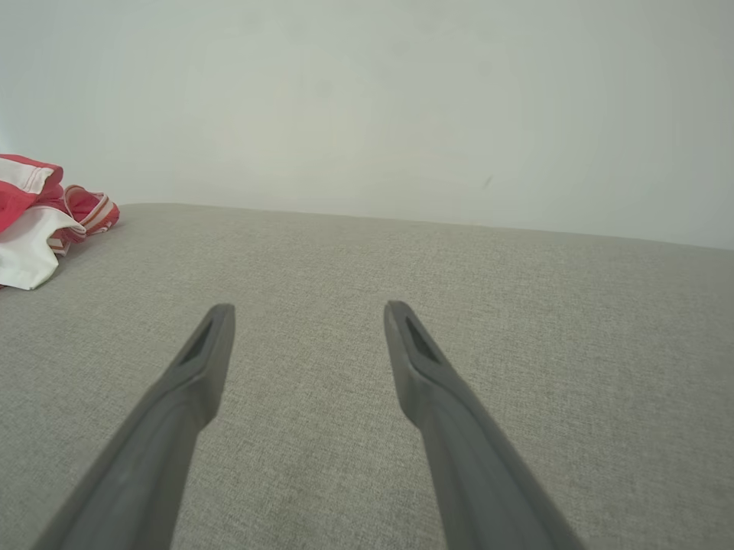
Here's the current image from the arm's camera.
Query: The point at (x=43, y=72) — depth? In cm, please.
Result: 70.3 cm
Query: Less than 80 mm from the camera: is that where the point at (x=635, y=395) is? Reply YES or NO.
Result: NO
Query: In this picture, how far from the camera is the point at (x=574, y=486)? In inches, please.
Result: 6.2 in
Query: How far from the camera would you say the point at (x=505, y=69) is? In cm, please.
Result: 47.3 cm
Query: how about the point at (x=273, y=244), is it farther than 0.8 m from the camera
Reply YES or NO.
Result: NO
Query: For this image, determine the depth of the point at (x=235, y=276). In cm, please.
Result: 31.0 cm
